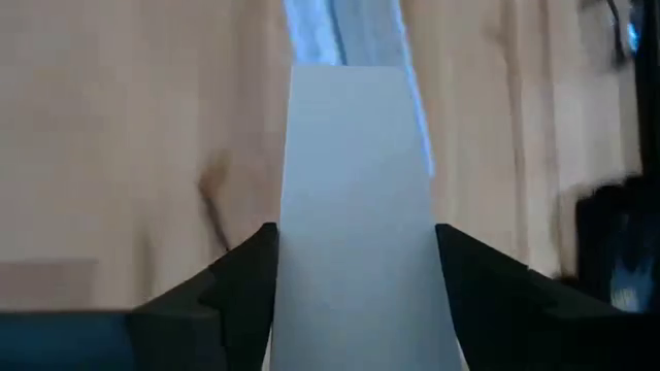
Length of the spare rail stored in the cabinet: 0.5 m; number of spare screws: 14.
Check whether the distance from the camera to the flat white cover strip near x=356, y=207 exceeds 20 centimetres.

no

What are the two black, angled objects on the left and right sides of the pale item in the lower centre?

The fingers of a gripper

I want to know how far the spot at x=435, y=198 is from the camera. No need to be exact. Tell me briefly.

24 centimetres or so.

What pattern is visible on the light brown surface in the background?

It displays a wood grain with darker streaks and a knot-like mark.

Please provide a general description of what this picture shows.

Two black gripper fingers hold a plain, flat, pale grey or white object above a blurred wooden surface, with a pale blue strip beyond it and dark objects at the right edge.

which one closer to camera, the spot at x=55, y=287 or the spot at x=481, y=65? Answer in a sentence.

The spot at x=55, y=287 is nearer the lens.

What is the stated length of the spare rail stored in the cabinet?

0.5 m

